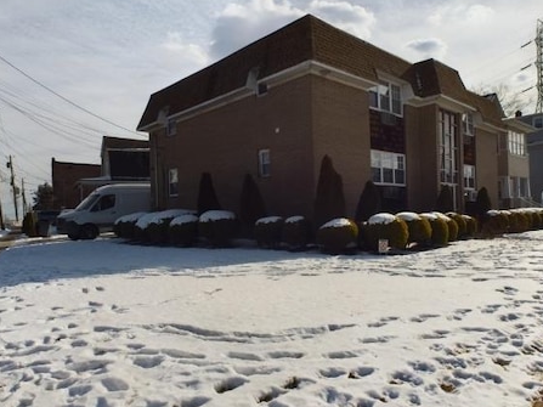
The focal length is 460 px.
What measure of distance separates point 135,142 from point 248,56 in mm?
31538

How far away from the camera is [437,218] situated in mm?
15016

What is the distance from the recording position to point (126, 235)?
66.4 ft

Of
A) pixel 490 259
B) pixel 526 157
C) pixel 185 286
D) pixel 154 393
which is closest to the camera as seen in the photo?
pixel 154 393

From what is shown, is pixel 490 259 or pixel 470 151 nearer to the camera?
pixel 490 259

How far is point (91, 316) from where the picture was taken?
6.37m

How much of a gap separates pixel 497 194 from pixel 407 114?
1084cm

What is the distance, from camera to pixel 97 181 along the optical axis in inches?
1478

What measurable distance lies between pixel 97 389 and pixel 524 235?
62.5ft

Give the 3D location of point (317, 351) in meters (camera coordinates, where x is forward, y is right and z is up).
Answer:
(4.67, 0.47, -1.50)

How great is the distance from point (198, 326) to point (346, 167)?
1266 cm

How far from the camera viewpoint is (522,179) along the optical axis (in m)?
32.4

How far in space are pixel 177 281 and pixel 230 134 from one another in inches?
470

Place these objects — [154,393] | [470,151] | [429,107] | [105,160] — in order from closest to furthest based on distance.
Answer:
[154,393], [429,107], [470,151], [105,160]

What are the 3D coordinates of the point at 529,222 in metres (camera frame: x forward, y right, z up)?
(21.09, 11.93, -0.89)

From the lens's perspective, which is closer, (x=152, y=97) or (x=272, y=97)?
(x=272, y=97)

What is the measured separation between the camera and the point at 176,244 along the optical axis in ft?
56.8

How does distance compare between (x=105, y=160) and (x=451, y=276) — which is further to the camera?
(x=105, y=160)

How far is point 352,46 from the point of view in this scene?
17771mm

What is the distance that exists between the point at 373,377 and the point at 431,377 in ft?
1.68

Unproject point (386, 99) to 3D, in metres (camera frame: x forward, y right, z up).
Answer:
(19.81, 4.97, 4.51)

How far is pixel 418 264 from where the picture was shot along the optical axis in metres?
10.8

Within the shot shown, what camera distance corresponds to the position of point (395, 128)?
20.1 m
